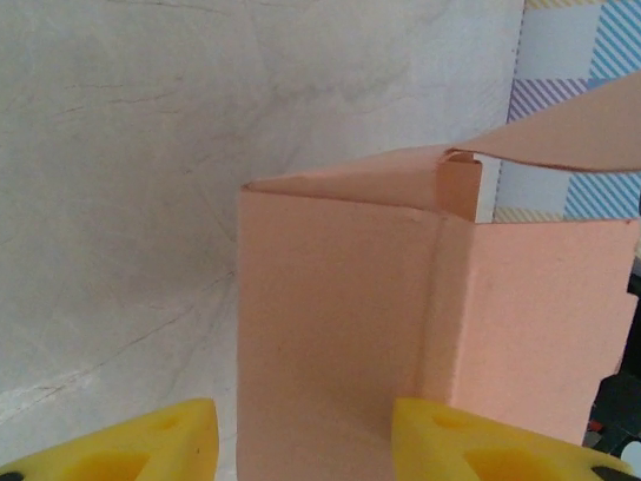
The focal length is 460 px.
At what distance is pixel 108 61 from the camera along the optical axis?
0.148m

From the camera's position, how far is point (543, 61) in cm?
61.6

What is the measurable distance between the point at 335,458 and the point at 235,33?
0.546 feet

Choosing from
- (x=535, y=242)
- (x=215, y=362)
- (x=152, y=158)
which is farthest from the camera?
(x=215, y=362)

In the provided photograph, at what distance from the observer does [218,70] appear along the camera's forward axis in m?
0.188

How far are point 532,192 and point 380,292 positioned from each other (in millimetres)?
627

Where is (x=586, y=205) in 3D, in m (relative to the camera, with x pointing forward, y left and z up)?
(0.614, -0.346, 0.045)

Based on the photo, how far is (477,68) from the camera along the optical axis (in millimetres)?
462

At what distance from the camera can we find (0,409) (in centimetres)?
13.7

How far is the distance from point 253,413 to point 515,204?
62.9 cm

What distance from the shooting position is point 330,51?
0.822ft

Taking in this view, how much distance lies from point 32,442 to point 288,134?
0.167 metres

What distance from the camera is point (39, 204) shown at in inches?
5.40

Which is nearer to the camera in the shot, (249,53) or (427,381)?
(427,381)

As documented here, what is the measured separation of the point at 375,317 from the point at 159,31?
0.436 ft

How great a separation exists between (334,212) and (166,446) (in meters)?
0.050

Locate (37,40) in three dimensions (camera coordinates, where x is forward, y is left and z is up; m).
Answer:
(0.129, 0.081, 0.057)

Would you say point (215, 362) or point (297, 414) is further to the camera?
point (215, 362)

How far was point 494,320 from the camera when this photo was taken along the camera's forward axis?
97mm

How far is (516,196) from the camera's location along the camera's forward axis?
0.657 metres

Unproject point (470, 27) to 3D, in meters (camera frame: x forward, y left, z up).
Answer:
(0.425, -0.136, 0.193)

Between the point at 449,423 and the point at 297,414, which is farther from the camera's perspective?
the point at 297,414

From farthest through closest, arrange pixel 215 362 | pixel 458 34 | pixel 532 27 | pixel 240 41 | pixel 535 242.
pixel 532 27, pixel 458 34, pixel 215 362, pixel 240 41, pixel 535 242
